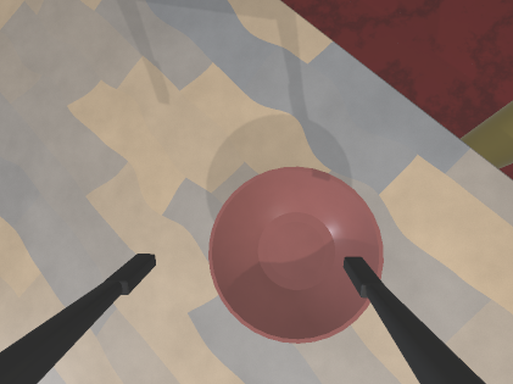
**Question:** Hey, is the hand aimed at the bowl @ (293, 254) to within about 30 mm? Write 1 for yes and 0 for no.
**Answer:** 0

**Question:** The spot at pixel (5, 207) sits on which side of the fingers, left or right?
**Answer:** Left.

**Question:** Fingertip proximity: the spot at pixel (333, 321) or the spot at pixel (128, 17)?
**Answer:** The spot at pixel (333, 321).

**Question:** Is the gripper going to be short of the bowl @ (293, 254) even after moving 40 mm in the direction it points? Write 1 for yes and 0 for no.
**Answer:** 1

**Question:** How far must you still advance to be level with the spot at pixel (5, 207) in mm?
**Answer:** 161 mm.

